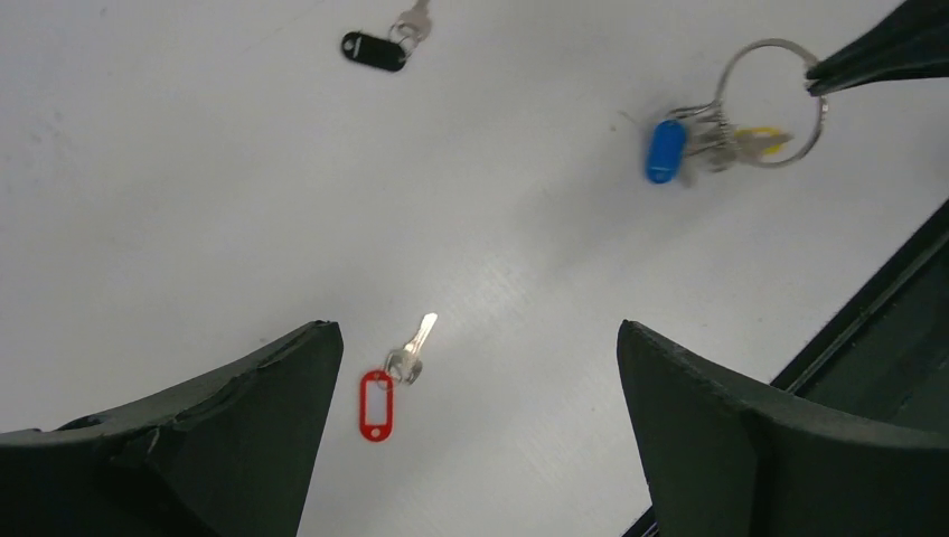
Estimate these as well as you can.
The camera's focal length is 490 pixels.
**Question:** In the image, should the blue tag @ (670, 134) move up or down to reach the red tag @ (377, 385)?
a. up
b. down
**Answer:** b

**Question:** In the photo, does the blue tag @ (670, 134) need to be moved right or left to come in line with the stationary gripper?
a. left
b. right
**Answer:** a

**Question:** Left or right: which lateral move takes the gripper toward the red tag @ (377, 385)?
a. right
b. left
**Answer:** b

